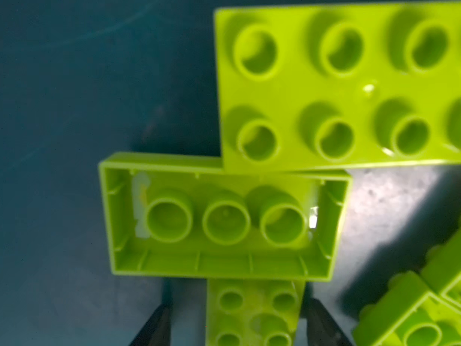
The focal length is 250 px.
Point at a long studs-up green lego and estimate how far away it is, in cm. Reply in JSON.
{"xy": [366, 83], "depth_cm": 5.5}
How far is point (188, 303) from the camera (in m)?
0.10
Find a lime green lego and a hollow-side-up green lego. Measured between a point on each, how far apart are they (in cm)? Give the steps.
Lime green lego: at (253, 336), depth ~ 8.7 cm
Hollow-side-up green lego: at (221, 220), depth ~ 7.0 cm
Gap in the image plane ~ 4.2 cm
Depth gap = 8.7 - 7.0 = 1.7 cm
Distance = sqrt(gap in the image plane**2 + depth gap**2) = sqrt(4.2**2 + 1.7**2) = 4.5 cm
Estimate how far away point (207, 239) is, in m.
0.07
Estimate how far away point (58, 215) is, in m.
0.08
